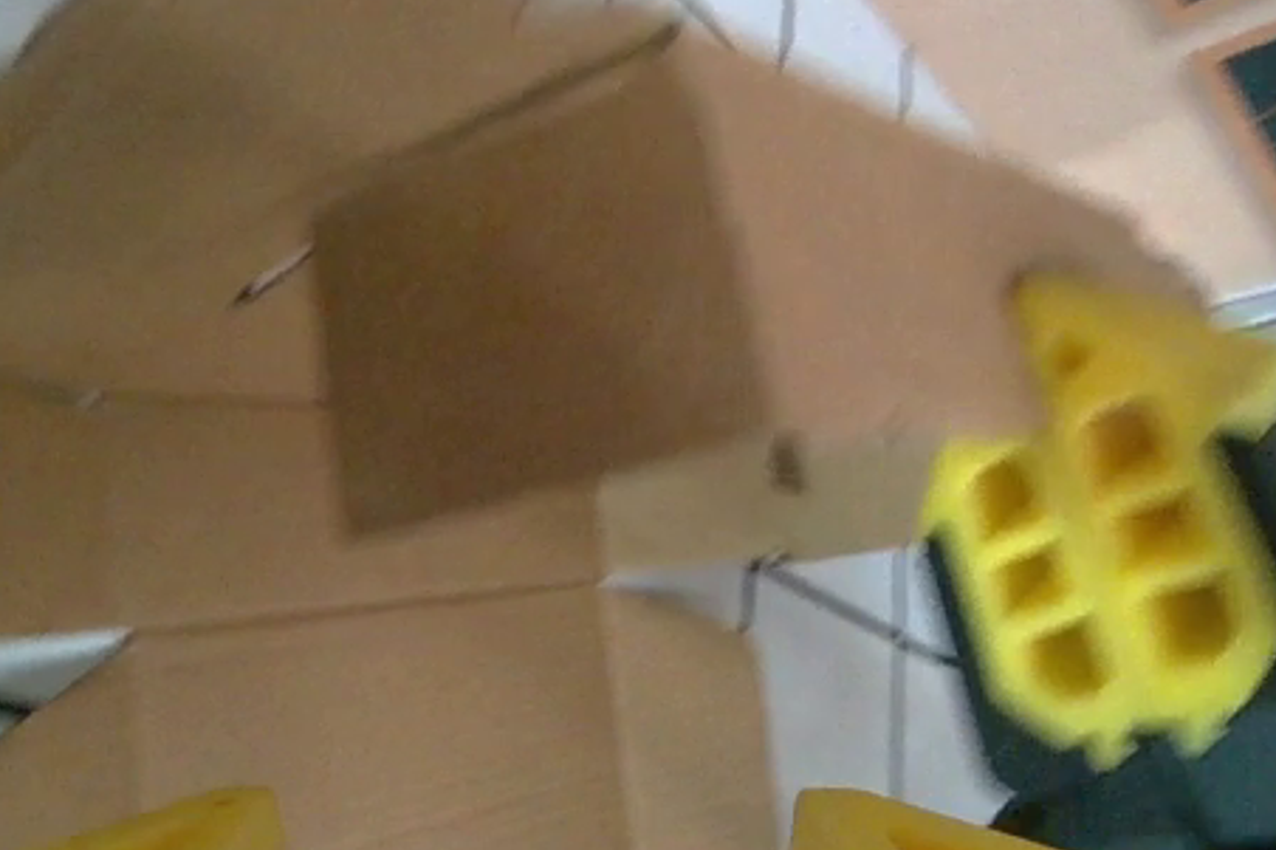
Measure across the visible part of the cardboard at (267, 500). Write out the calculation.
Physical span: about 4.7 cm
Opposite edges: (258, 619), (275, 408)
Apparent span = sqrt((275 - 258)^2 + (619 - 408)^2) = 212 px
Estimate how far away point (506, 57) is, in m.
0.12
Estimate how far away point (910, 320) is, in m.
0.13
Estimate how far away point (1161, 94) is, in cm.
55.2
